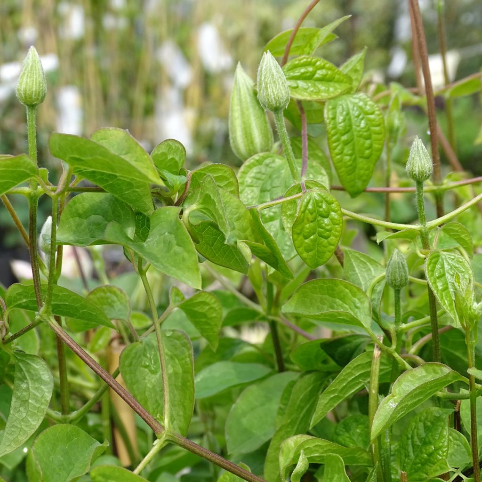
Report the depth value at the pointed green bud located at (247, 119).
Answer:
0.527m
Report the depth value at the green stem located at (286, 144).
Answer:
0.451m
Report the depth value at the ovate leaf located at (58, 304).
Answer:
0.430m
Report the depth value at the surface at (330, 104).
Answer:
0.502m
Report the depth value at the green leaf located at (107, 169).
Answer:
0.370m
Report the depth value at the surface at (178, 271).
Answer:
0.391m
